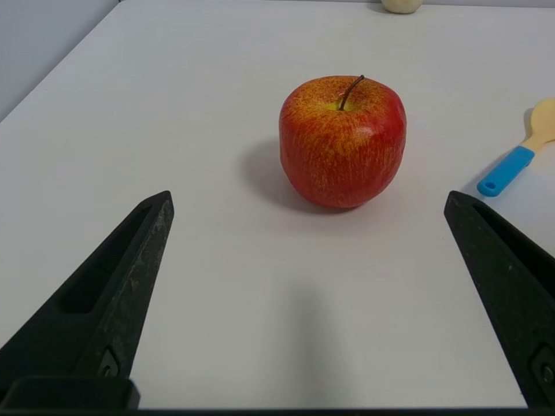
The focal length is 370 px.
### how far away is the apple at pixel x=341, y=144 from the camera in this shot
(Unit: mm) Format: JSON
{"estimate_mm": 198}

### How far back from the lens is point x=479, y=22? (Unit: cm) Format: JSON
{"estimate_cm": 50.7}

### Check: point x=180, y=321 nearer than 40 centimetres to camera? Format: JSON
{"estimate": true}

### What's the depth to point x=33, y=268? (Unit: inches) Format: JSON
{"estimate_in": 8.3}

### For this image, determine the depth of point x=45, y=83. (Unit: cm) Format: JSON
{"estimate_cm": 37.1}

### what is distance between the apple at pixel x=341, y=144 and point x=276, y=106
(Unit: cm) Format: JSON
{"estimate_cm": 15.7}

